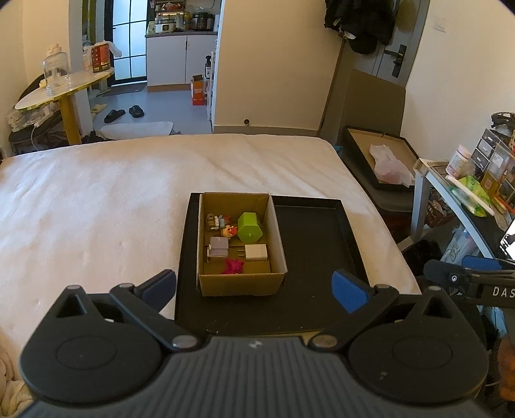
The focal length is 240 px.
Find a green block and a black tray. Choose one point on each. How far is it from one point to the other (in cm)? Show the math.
Green block: pixel (249, 227), depth ~ 47.0 cm
Black tray: pixel (315, 231), depth ~ 55.5 cm
Gap in the image plane ~ 15.5 cm
Depth gap = 55.5 - 47.0 = 8.5 cm
Total distance = sqrt(gap in the image plane**2 + depth gap**2) = sqrt(15.5**2 + 8.5**2) = 17.7 cm
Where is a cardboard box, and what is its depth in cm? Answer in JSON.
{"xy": [241, 283], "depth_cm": 37.1}
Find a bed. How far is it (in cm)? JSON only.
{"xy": [97, 199], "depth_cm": 54.2}
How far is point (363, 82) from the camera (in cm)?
83.0
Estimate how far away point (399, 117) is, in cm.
94.3
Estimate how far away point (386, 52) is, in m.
0.930
